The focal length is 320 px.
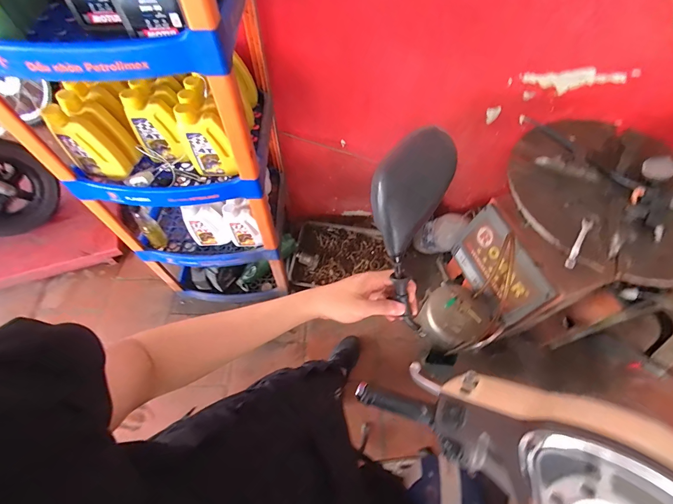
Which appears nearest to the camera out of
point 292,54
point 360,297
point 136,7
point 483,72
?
point 360,297

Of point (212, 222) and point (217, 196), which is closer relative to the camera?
point (217, 196)

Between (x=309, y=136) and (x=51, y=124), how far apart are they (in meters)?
0.730

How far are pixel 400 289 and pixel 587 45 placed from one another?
106.0cm

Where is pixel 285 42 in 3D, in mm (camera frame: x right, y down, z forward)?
(-141, -584, 901)

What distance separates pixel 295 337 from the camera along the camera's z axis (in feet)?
4.525

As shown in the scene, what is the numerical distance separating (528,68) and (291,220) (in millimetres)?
1068

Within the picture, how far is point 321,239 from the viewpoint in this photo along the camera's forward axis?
4.969 ft

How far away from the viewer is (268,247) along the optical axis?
112.6 cm

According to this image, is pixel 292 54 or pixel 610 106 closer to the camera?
pixel 292 54

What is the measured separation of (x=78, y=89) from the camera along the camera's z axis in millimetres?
779

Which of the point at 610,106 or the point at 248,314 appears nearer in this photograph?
the point at 248,314

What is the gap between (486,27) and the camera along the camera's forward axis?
3.064 feet

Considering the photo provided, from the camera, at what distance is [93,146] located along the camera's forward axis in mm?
796

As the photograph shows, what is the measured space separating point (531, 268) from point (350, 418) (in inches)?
31.75

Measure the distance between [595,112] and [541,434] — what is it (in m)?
1.208

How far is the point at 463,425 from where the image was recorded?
0.420 metres

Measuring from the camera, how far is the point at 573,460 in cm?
34.6

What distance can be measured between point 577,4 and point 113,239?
1.812m

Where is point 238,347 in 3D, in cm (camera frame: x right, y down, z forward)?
(-12.9, 12.7, 42.9)

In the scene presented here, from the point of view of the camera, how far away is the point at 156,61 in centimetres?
56.7

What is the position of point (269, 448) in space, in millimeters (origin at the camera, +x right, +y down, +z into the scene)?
(-103, 300, 492)

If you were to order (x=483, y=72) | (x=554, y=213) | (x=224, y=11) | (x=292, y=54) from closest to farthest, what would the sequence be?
(x=224, y=11)
(x=554, y=213)
(x=292, y=54)
(x=483, y=72)
